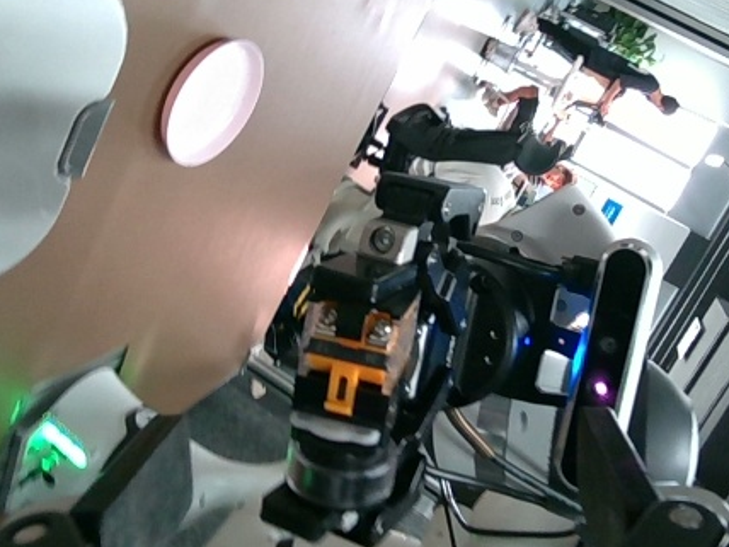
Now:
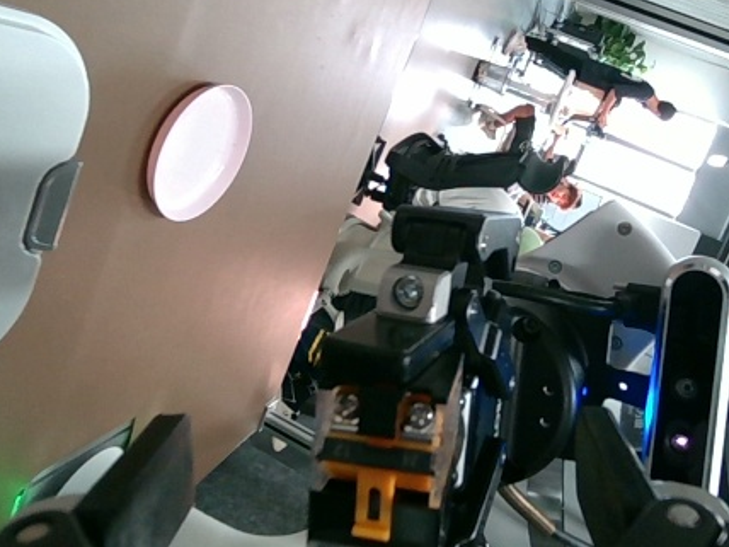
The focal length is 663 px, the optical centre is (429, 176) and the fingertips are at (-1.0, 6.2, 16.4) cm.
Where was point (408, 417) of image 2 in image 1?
[372, 328]
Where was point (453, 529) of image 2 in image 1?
[401, 425]
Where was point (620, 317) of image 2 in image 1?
[563, 283]
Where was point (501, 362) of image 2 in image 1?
[454, 304]
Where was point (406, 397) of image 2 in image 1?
[372, 313]
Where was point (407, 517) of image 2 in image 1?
[365, 399]
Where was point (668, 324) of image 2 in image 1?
[600, 291]
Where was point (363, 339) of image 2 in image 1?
[345, 270]
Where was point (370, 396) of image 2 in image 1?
[346, 310]
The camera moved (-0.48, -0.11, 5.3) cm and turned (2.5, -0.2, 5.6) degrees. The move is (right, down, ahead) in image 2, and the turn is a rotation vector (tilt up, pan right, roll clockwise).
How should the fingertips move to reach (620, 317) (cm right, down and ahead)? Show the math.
Same point in image 1: (563, 283)
Lens distortion: small
Corrected for the turn = (563, 283) rotated by (-2.5, 0.2, -5.6) degrees = (578, 299)
Shift in x = 578 - 620 = -42 px
Pixels from centre = 578 - 429 = 149 px
Depth = (focal length * move right - pixels from centre * move ahead) / shift = (663 * (-0.48) - 149 * 5.3) / (-42) = (-318.24 - 789.7) / (-42) = -1107.94 / (-42) = 26.4 cm
Right of the camera = (x - centre x) * depth / focal length = (620 - 429) * 26.4 / 663 = 7.6 cm
Down from the camera = (y - centre y) * depth / focal length = (317 - 176) * 26.4 / 663 = 5.6 cm
Offset = (right, down, depth) - fingertips = (7.6, 5.6, 26.4) - (-1.0, 6.2, 16.4) = (8.6, -0.6, 10.0) cm
Is that point where the fingertips would close? no
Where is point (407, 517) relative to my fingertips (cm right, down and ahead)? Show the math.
Same point in image 1: (365, 399)
Lens distortion: small
Corrected for the turn = (365, 399) rotated by (-2.5, 0.2, -5.6) degrees = (390, 437)
Shift in y = 437 - 517 = -80 px
Pixels from centre = 437 - 176 = 261 px
Depth = (focal length * move down - pixels from centre * move ahead) / shift = (663 * (-0.11) - 261 * 5.3) / (-80) = (-72.93 - 1383.3) / (-80) = -1456.23 / (-80) = 18.2 cm
Right of the camera = (x - centre x) * depth / focal length = (407 - 429) * 18.2 / 663 = -0.6 cm
Down from the camera = (y - centre y) * depth / focal length = (517 - 176) * 18.2 / 663 = 9.4 cm
Offset = (right, down, depth) - fingertips = (-0.6, 9.4, 18.2) - (-1.0, 6.2, 16.4) = (0.4, 3.2, 1.8) cm
Is that point where the fingertips would close? no
